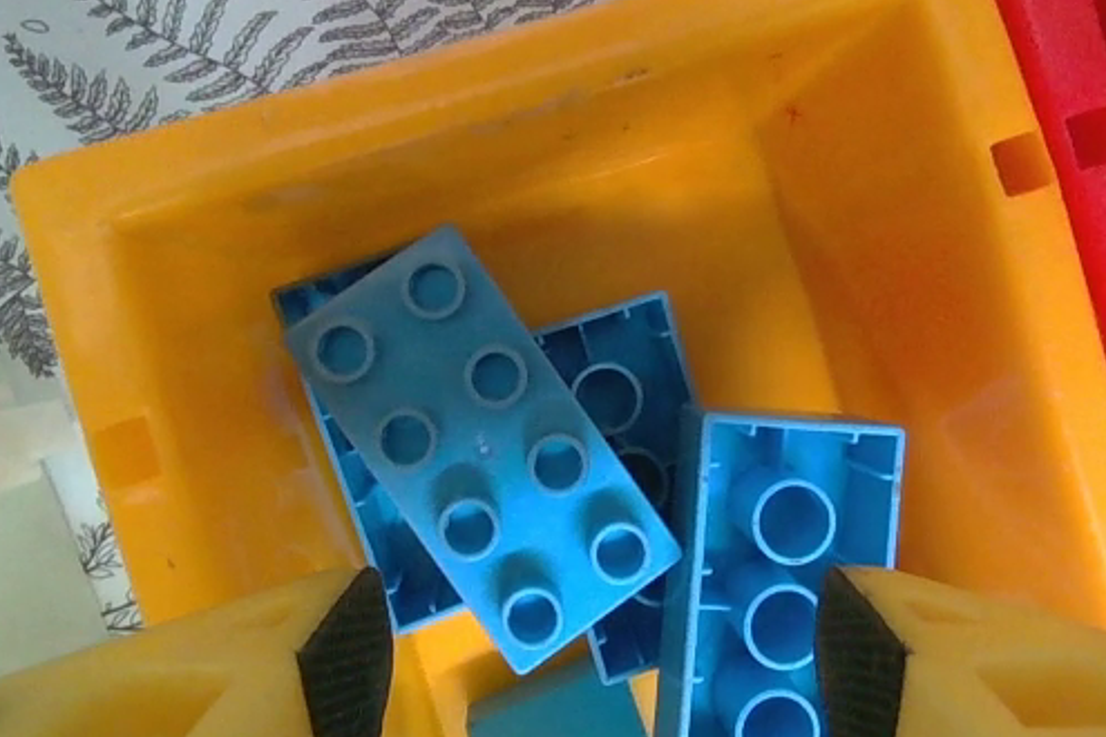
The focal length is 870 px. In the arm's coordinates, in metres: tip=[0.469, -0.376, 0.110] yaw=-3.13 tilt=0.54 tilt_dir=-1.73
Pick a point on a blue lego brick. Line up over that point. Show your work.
Blue lego brick: at (423, 362)
Going straight down, the gripper lands at: (575, 539)
Gap right in the image: about -0.023 m
Gap up in the image: about 0.027 m
Image right, in the arm's axes = (cos(yaw), sin(yaw)) = (cos(-3.13), sin(-3.13)) = (-1.000, -0.012)
Image up, in the arm's axes = (-sin(yaw), cos(yaw)) = (0.012, -1.000)
Move = gap right * image right + gap up * image up = -0.023 * (-1.000, -0.012) + 0.027 * (0.012, -1.000) = (0.023, -0.027) m
Target = tip + move = (0.469, -0.376) + (0.023, -0.027) = (0.492, -0.403) m
Length of the move = sqrt(0.023^2 + (-0.027)^2) = 0.035 m
Already lined up (within 0.02 m)? 0.035 >= 0.02, so no
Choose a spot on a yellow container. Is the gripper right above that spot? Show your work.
Yellow container: at (789, 139)
Going straight down, the gripper lands at: (575, 539)
Gap right in the image: about 0.043 m
Gap up in the image: about 0.068 m
Image right, in the arm's axes = (cos(yaw), sin(yaw)) = (cos(-3.13), sin(-3.13)) = (-1.000, -0.012)
Image up, in the arm's axes = (-sin(yaw), cos(yaw)) = (0.012, -1.000)
Move = gap right * image right + gap up * image up = 0.043 * (-1.000, -0.012) + 0.068 * (0.012, -1.000) = (-0.042, -0.069) m
Target = tip + move = (0.469, -0.376) + (-0.042, -0.069) = (0.427, -0.445) m
Length of the move = sqrt((-0.042)^2 + (-0.069)^2) = 0.081 m
Lined up (within 0.02 m)? 0.081 >= 0.02, so no
